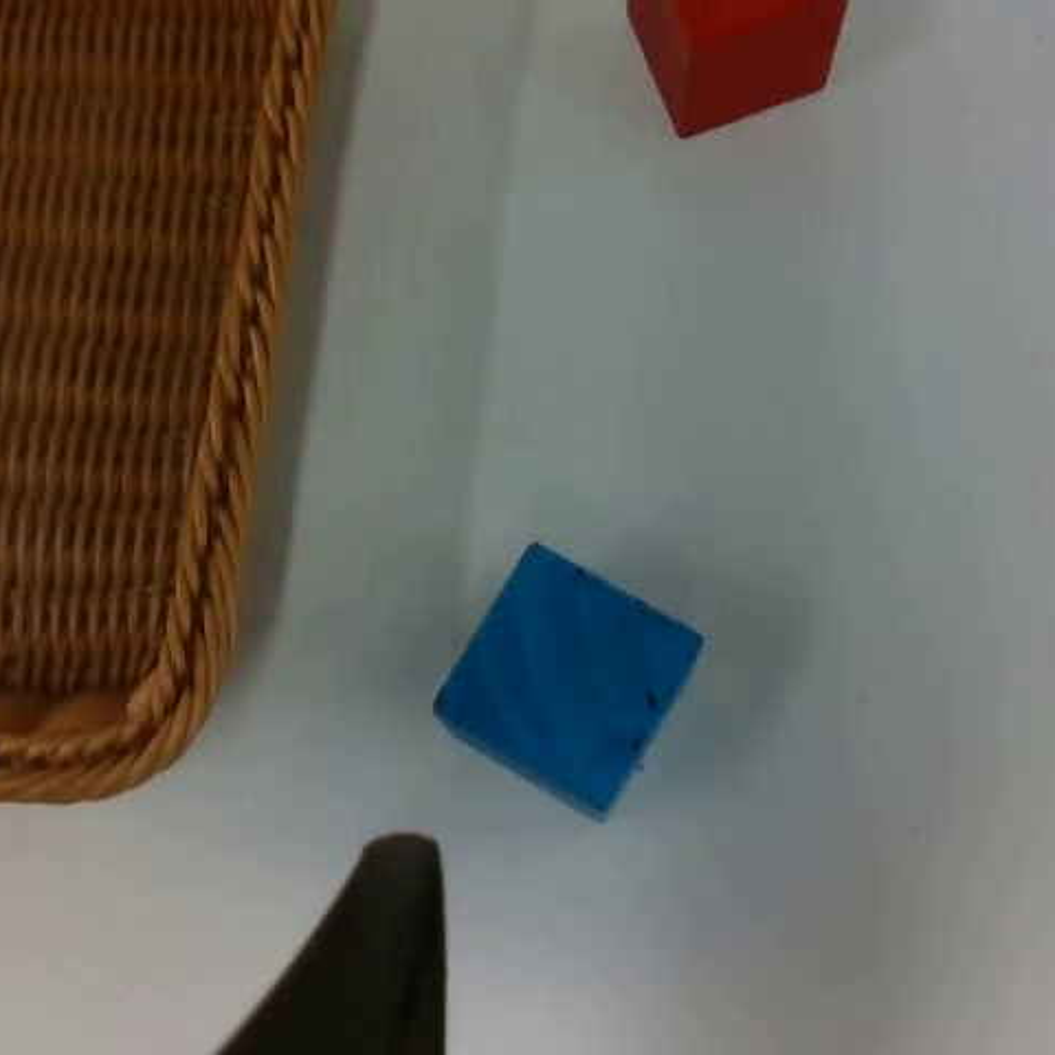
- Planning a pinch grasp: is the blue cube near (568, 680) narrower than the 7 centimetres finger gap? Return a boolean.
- true
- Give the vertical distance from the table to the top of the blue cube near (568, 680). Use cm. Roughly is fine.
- around 5 centimetres
